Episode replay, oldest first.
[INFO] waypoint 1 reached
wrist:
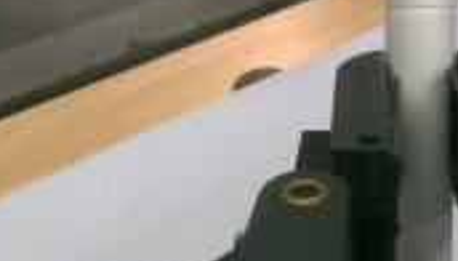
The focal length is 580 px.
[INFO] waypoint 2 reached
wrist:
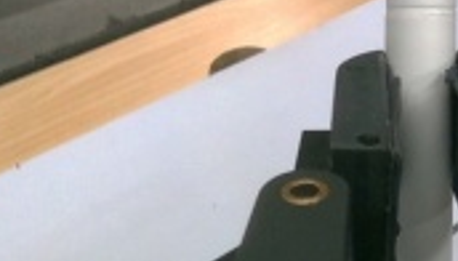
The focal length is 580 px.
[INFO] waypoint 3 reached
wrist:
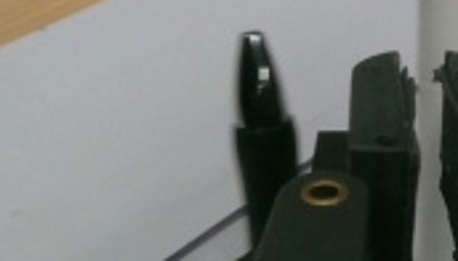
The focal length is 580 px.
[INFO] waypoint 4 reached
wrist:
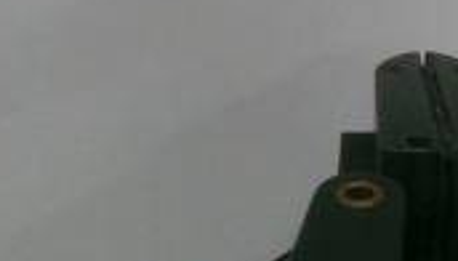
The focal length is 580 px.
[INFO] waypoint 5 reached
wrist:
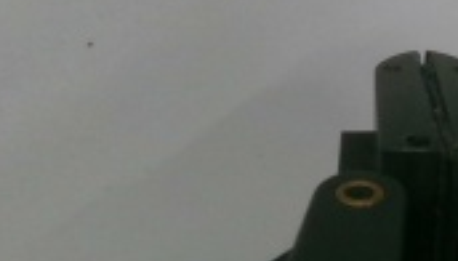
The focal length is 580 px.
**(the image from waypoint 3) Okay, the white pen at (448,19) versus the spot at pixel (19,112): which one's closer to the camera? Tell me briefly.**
Closer: the white pen at (448,19)

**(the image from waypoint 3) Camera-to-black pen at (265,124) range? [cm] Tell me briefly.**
The depth is 10.0 cm.

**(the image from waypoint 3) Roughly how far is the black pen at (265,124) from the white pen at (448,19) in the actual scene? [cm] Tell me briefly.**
About 3.6 cm.

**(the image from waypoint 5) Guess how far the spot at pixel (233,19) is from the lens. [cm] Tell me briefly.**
The spot at pixel (233,19) sits about 13.8 cm away.

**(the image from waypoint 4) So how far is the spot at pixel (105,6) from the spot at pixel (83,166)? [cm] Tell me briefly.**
Around 4.4 cm, point to point.

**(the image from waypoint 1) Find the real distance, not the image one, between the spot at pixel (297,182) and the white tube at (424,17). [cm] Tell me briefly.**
The distance is about 3.8 cm.

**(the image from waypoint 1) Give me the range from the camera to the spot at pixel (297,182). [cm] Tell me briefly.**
Looks like 7.4 cm.

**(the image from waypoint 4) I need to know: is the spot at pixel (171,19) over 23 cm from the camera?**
No.

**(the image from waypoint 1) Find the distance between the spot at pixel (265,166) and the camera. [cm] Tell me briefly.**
36.6 cm.

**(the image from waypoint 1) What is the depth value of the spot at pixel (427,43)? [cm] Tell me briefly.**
About 9.0 cm from the camera.

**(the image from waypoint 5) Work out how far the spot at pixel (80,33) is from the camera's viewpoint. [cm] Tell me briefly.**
Close to 14.4 cm.

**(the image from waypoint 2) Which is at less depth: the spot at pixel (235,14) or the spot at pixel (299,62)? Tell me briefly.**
The spot at pixel (299,62) sits closer.

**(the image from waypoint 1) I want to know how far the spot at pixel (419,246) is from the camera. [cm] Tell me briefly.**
The camera is 9.4 cm from the spot at pixel (419,246).

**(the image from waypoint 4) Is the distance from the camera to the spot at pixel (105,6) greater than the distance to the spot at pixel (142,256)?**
Yes.

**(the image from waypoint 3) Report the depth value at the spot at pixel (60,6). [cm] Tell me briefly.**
Maybe 35.7 cm.

